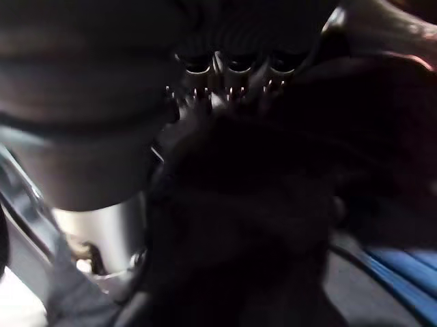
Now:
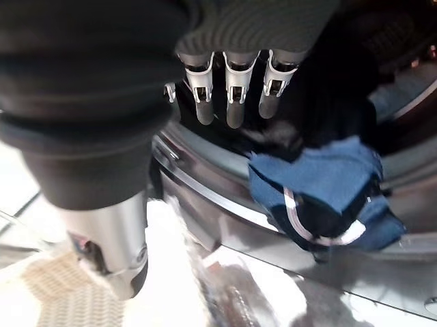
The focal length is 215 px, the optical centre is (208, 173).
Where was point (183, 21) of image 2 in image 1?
on the gripper
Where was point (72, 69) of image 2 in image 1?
on the gripper
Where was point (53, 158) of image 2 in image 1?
on the gripper
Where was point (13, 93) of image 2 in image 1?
on the gripper
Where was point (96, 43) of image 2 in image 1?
on the gripper
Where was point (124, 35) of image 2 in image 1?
on the gripper
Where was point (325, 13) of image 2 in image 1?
on the gripper
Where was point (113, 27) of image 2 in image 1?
on the gripper
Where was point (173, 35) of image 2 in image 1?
on the gripper
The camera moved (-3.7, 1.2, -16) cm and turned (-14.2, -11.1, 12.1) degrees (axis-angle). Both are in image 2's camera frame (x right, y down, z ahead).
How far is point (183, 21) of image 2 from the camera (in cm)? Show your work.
In image 1: it moves with the camera, so can't triangulate
Estimated depth ≈ 5.3 cm
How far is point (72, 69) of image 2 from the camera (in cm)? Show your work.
In image 1: it moves with the camera, so can't triangulate
Estimated depth ≈ 4.3 cm
